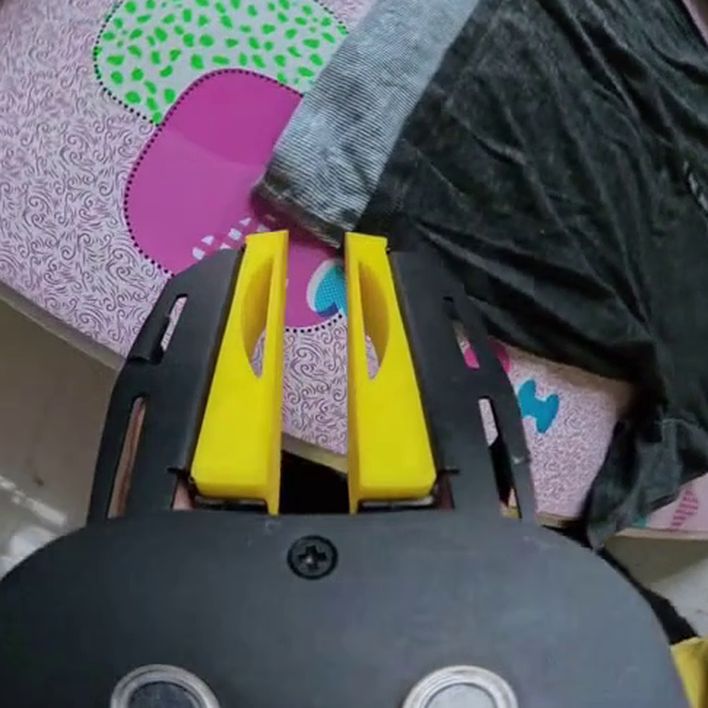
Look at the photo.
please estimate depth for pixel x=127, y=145 Somewhere near 15.7 cm.
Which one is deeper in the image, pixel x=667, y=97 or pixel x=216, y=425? Pixel x=667, y=97 is deeper.
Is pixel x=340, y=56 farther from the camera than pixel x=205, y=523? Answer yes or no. Yes
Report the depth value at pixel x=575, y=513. Somewhere near 32.1 cm.
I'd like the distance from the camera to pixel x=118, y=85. Maybe 14.8 cm.
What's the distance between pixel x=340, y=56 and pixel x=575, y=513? approx 38.4 cm
